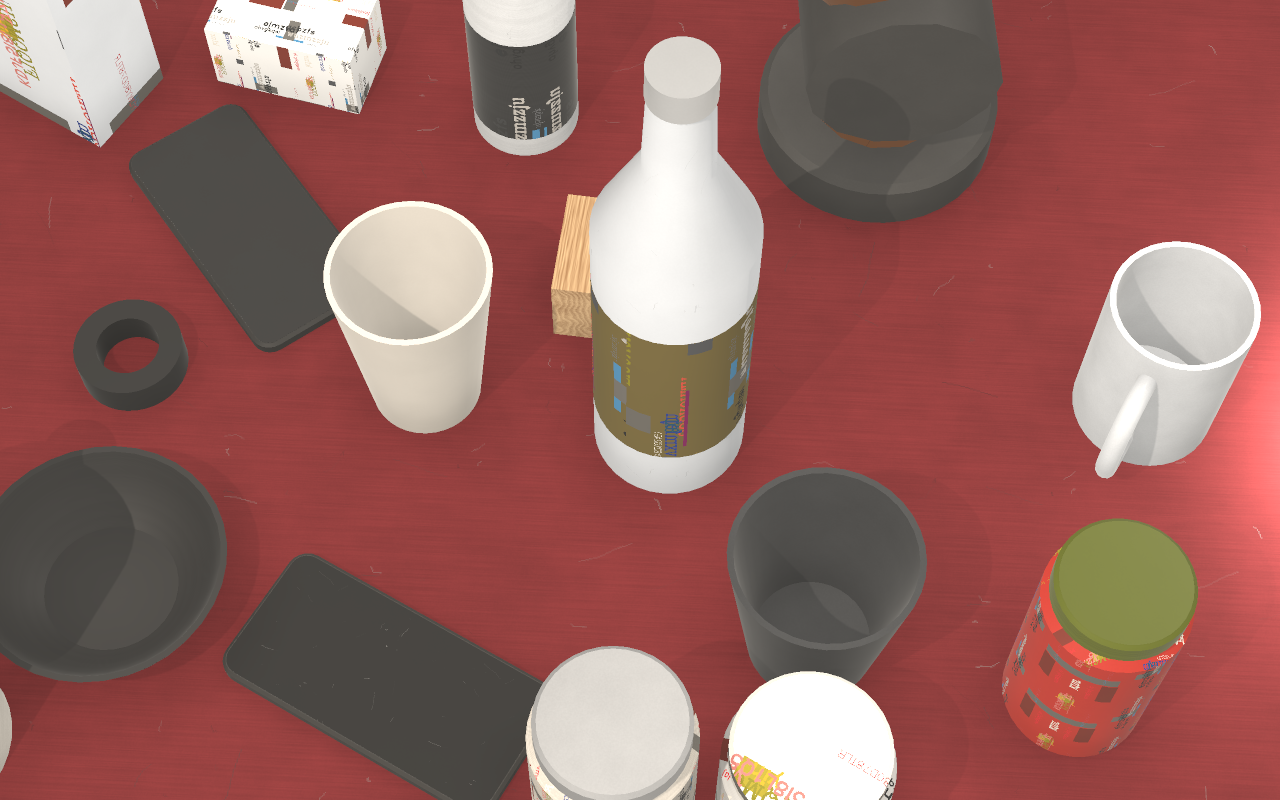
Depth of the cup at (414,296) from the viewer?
1102 millimeters
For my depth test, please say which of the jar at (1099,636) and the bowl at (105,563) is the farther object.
The bowl
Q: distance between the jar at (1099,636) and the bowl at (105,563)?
481 millimeters
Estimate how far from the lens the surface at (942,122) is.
1108 millimeters
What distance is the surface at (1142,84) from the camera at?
1218 millimeters
